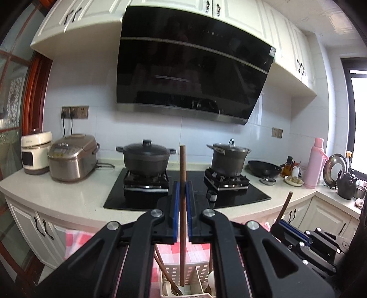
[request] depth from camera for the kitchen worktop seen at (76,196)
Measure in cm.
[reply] 44.9 cm.
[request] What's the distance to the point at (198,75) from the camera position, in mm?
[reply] About 708 mm.
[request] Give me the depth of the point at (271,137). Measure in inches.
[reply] 46.7 in.
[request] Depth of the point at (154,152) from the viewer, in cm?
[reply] Estimated at 62.0 cm.
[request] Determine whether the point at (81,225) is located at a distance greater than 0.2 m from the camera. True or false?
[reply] True.
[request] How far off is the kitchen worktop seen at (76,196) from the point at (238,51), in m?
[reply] About 1.091 m.
